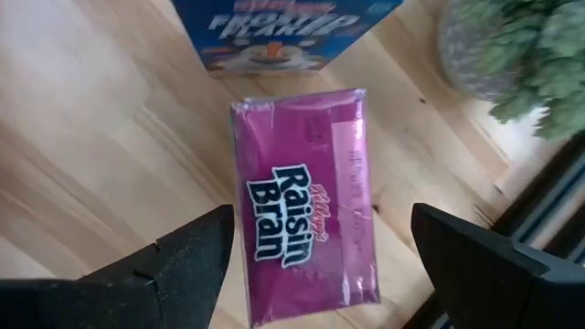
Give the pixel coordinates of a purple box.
(306, 206)
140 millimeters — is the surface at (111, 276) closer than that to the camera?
yes
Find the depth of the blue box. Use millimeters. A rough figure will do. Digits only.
111
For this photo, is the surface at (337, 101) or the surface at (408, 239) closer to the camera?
surface at (337, 101)
